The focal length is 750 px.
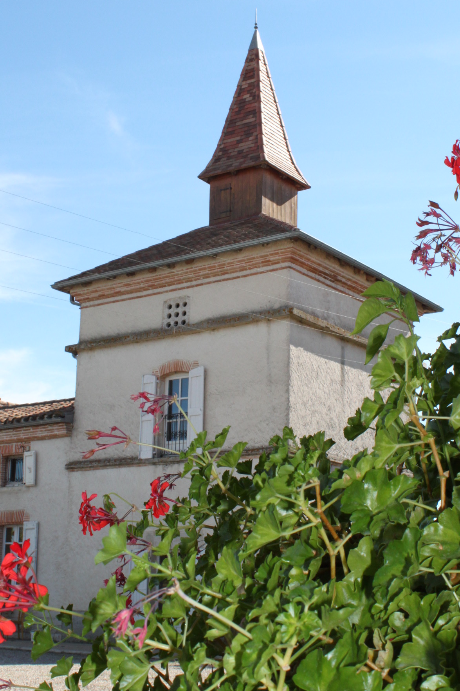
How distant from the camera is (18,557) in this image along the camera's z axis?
1.57 meters

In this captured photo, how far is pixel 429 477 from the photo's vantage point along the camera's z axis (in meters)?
1.41

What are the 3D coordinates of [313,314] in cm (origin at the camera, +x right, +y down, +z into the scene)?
(167, -63, 1486)

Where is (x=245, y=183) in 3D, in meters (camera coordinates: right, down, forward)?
(0.40, -4.10, 18.78)

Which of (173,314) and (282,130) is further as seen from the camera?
(282,130)

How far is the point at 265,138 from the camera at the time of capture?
19.4m

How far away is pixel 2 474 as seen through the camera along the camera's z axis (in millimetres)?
18034

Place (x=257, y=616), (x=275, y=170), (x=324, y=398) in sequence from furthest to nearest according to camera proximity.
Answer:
(x=275, y=170) > (x=324, y=398) > (x=257, y=616)

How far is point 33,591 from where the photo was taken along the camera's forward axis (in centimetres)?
154

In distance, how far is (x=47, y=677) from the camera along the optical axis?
34.5 ft

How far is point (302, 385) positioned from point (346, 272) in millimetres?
3172

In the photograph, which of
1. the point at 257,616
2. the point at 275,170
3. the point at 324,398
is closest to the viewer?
the point at 257,616

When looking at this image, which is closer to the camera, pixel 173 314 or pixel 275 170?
pixel 173 314

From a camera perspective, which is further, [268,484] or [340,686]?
[268,484]

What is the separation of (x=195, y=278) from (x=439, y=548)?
1470 centimetres

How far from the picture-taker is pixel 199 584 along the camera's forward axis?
4.40 feet

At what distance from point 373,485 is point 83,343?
53.3 ft

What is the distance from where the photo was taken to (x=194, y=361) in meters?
15.2

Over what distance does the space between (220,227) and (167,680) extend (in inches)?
659

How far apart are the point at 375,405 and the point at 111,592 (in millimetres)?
574

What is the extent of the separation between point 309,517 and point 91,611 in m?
0.42

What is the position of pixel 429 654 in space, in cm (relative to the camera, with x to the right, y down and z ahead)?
(28, 44, 108)

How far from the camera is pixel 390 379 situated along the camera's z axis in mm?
1264
